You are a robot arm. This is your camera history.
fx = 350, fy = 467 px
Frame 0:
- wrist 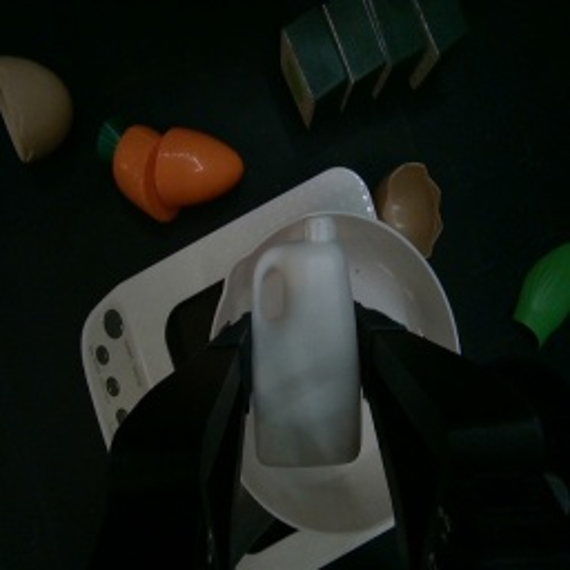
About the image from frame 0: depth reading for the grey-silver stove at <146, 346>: 19 centimeters
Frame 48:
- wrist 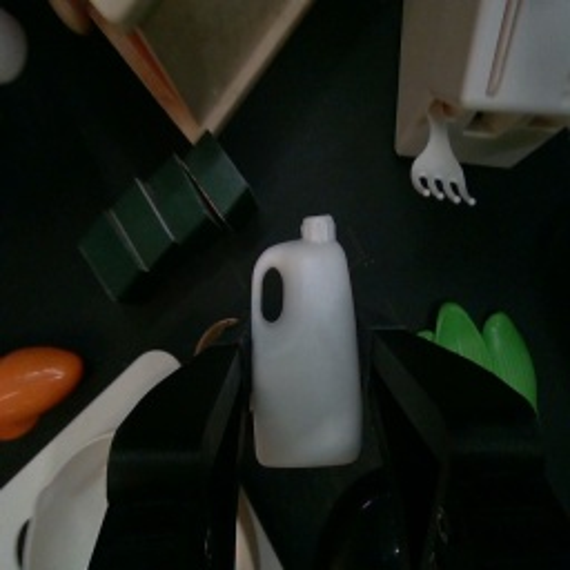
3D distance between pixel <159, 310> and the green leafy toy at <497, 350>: 21 centimeters
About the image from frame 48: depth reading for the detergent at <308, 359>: 11 centimeters
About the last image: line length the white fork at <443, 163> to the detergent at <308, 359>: 9 centimeters
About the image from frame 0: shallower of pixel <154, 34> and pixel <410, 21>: pixel <410, 21>
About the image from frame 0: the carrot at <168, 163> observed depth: 19 centimeters
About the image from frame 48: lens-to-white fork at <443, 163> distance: 15 centimeters
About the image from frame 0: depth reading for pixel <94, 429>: 21 centimeters
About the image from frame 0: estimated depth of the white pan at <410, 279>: 17 centimeters
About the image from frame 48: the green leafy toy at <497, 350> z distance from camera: 20 centimeters
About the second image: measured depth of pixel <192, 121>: 22 centimeters
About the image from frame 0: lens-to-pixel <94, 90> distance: 21 centimeters
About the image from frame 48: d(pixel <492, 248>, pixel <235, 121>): 17 centimeters
